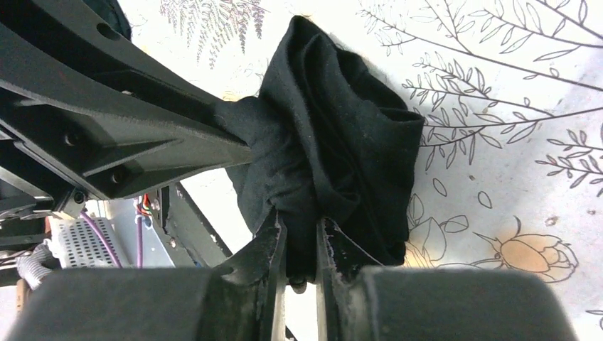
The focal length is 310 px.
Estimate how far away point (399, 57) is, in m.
0.114
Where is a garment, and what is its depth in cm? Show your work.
Pixel: (327, 127)
Opposite edges: (252, 97), (403, 243)
Span in the image = sqrt((403 - 252)^2 + (243 - 97)^2) = 210 px
True span ≈ 9.4 cm
Distance from the camera = focal length * true span / span in the image = 310 * 9.4 / 210 = 13.9 cm
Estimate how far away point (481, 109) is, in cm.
9.8
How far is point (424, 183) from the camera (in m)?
0.118
